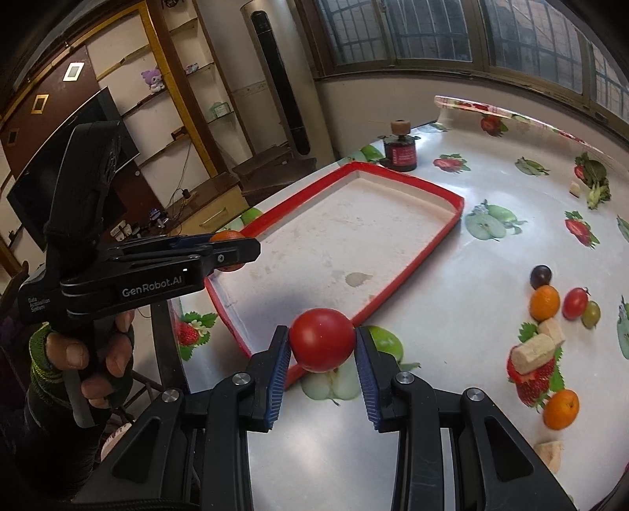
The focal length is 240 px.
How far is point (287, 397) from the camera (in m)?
0.188
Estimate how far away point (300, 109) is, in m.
1.585
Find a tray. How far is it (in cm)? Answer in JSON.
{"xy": [326, 240], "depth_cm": 30.3}
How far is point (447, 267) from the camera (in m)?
0.234
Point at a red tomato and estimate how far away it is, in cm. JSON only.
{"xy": [322, 337], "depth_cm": 10.8}
